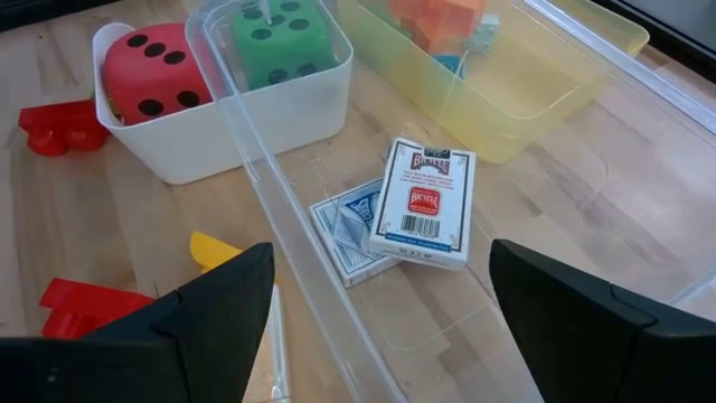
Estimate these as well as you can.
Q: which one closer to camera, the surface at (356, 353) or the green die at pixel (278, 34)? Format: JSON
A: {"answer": "surface at (356, 353)"}
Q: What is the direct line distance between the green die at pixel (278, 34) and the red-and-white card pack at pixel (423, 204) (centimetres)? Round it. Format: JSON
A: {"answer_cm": 18}
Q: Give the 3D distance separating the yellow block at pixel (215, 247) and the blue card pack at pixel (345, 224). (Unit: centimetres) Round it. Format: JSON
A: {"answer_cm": 9}
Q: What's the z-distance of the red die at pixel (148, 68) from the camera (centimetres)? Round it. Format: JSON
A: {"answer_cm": 28}
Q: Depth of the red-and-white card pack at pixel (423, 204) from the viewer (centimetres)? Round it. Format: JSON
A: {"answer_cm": 26}
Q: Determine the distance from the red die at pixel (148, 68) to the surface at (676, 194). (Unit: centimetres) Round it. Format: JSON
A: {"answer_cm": 44}
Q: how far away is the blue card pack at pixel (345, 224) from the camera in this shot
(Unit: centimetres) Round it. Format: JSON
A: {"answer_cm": 27}
